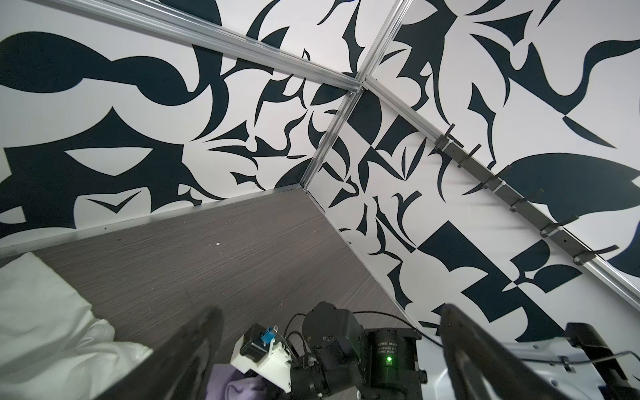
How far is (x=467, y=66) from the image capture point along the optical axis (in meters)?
0.576

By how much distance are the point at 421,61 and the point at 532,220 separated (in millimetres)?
478

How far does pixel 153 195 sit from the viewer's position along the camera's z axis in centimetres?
52.3

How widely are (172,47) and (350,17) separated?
413 millimetres

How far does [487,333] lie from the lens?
0.261 ft

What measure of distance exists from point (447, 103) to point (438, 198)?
0.251 meters

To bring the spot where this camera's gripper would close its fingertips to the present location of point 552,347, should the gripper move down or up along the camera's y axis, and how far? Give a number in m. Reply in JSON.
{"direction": "down", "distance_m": 0.113}

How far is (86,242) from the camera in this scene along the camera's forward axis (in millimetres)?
432

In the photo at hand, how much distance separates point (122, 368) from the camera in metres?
0.303

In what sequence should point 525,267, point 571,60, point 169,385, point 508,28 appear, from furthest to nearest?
point 525,267 > point 508,28 > point 571,60 > point 169,385

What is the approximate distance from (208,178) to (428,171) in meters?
0.630

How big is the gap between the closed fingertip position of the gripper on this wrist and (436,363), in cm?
27.1

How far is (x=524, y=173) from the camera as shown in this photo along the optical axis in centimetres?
53.8

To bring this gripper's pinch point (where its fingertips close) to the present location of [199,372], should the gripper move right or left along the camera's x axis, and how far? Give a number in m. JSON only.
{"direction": "left", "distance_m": 0.042}

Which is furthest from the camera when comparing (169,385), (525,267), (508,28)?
(525,267)

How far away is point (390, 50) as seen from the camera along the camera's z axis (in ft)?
2.245

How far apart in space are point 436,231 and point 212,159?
2.194 ft

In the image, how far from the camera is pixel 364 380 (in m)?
0.292

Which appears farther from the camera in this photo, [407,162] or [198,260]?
[407,162]

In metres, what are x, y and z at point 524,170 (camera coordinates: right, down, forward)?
(0.473, -0.046, 0.538)

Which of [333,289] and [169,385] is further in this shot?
[333,289]

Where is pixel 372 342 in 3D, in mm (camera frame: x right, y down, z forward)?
(65, 204, 323)

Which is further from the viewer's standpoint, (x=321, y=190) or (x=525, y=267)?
(x=321, y=190)

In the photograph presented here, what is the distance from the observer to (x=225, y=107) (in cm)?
50.7

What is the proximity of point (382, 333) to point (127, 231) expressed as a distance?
1.802 ft

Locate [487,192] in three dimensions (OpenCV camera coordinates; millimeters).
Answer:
(421, 3, 590)

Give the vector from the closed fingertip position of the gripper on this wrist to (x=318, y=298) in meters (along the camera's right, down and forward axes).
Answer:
(-0.026, 0.221, 0.510)
